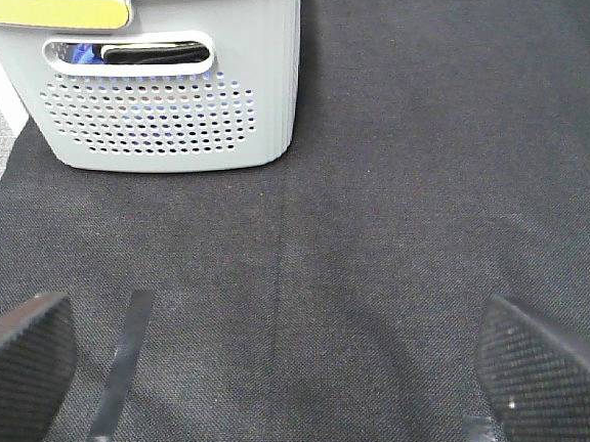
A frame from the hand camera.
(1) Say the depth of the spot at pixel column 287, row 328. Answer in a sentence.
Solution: Relative to the camera, the spot at pixel column 287, row 328 sits at a depth of 37.0 cm.
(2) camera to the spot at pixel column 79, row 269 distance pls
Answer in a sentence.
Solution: The depth of the spot at pixel column 79, row 269 is 40.4 cm.
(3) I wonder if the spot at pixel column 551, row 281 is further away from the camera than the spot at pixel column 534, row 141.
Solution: no
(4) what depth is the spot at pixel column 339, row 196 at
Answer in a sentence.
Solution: The camera is separated from the spot at pixel column 339, row 196 by 44.1 cm.
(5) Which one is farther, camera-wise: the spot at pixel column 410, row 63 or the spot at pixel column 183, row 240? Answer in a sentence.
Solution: When the spot at pixel column 410, row 63 and the spot at pixel column 183, row 240 are compared by camera distance, the farther is the spot at pixel column 410, row 63.
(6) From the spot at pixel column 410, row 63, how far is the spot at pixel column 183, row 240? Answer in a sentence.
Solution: The real-world distance between the spot at pixel column 410, row 63 and the spot at pixel column 183, row 240 is approximately 31.3 cm.
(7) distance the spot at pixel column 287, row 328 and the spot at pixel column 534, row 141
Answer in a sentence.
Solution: The actual distance between the spot at pixel column 287, row 328 and the spot at pixel column 534, row 141 is close to 29.0 cm.
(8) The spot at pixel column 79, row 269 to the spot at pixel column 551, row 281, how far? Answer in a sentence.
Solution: The straight-line distance between the spot at pixel column 79, row 269 and the spot at pixel column 551, row 281 is 36.3 cm.
